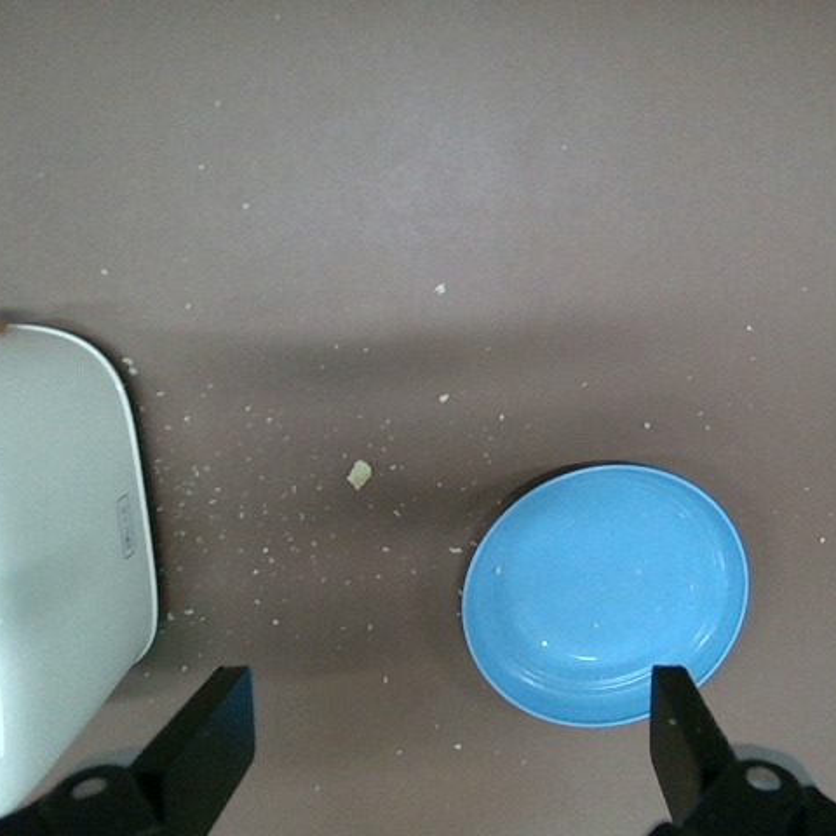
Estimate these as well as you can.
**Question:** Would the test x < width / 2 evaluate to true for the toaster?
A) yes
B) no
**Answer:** A

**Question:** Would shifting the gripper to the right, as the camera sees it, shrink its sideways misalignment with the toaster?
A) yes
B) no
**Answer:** B

